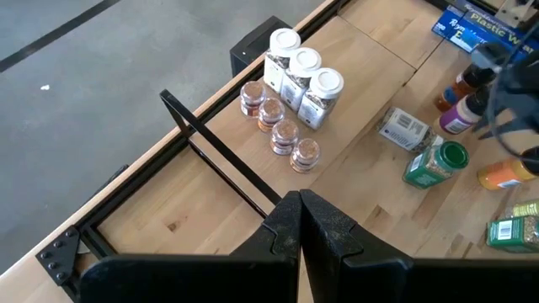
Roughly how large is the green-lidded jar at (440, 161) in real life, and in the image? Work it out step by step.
Physical size ≈ 10.7 cm
Edges: (409, 183), (462, 146)
Apparent size = √((462 − 409)² + (183 − 146)²) = 65 px
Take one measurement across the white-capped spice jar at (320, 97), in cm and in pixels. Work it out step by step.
Physical size ≈ 4.5 cm
Edges: (306, 91), (334, 104)
Apparent size = √((334 − 306)² + (104 − 91)²) = 31 px
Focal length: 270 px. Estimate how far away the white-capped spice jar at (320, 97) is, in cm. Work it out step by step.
Depth = focal length × physical size / apparent size = 270 × 4.5 / 31 = 39.2 cm
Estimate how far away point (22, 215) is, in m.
1.25
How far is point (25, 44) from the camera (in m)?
1.63
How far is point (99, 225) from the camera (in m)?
0.44
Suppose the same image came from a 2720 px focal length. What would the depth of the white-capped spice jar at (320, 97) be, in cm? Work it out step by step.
Depth = focal length × physical size / apparent size = 2720 × 4.5 / 31 = 394.8 cm
